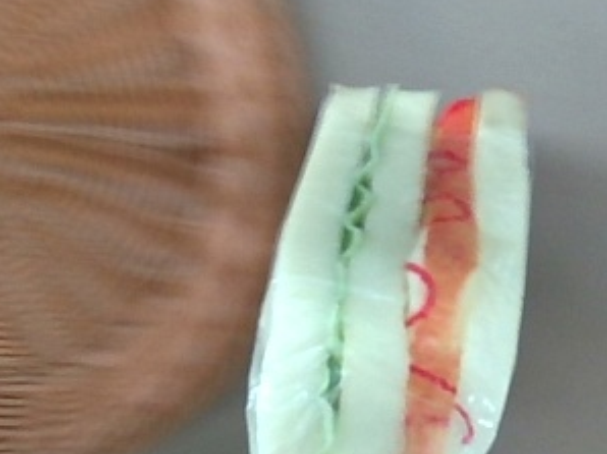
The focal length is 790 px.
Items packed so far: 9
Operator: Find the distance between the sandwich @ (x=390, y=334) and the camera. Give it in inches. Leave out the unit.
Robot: 5.6
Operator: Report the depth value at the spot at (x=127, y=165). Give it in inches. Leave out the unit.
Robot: 12.9
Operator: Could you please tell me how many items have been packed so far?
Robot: 9 items
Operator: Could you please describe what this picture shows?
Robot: A wrapped sandwich with green and reddish-orange fillings between white bread slices is seen close up over a grey surface, next to a blurry brown rounded object that looks woven.
